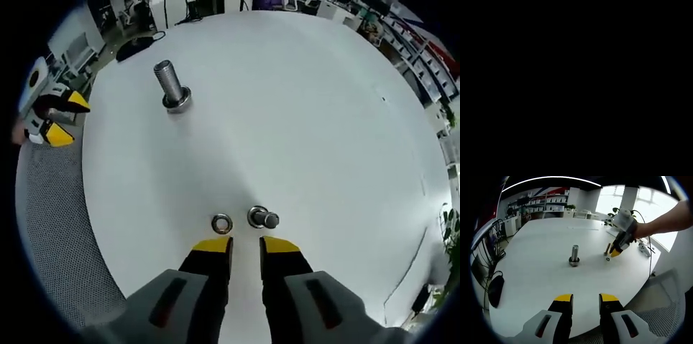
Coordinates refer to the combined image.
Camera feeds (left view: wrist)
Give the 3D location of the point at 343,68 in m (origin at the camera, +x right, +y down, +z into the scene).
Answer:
(0.223, -0.221, 0.209)

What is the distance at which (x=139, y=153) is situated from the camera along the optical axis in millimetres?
153

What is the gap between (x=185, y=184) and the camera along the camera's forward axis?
144 mm

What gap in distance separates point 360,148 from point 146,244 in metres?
0.29

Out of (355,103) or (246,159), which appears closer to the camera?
(246,159)

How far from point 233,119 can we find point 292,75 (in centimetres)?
12.9

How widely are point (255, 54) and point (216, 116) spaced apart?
0.15 metres

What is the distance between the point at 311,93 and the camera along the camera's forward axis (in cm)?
17.9

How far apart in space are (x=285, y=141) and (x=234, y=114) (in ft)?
0.21

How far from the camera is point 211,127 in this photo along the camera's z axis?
161 millimetres

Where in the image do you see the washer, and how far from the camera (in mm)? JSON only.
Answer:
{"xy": [222, 224], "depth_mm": 135}

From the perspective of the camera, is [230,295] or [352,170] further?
[352,170]

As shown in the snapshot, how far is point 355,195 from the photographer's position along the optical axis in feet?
0.47

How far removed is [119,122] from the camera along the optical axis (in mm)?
165

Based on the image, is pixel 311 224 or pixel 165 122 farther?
pixel 165 122

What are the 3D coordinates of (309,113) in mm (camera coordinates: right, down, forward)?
(89, -75, 170)

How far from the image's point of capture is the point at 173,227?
0.13 metres

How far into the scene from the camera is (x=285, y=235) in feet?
0.44
